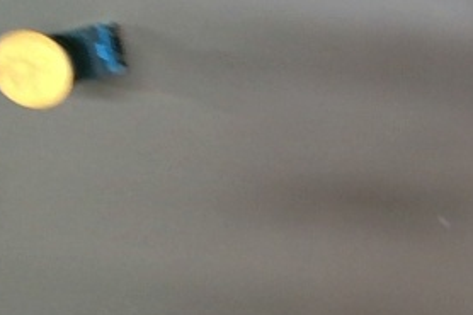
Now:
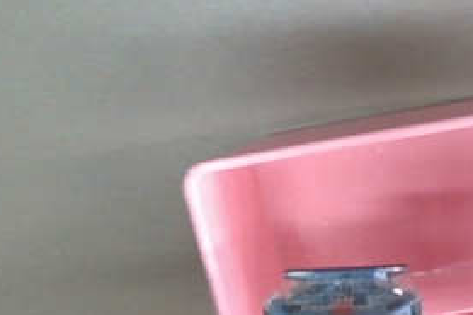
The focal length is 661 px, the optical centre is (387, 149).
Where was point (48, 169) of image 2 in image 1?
out of view
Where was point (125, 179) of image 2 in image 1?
out of view
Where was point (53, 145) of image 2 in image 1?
out of view
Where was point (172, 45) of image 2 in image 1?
out of view
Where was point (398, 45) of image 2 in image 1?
out of view
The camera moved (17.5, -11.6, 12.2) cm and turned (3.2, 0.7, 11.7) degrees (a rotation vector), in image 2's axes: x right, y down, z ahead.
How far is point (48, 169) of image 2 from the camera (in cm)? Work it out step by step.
Same point in image 1: out of view, so can't triangulate
Depth by eye ≈ 27.0 cm
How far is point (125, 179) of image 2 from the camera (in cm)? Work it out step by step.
Same point in image 1: out of view, so can't triangulate
Depth by eye ≈ 27.3 cm
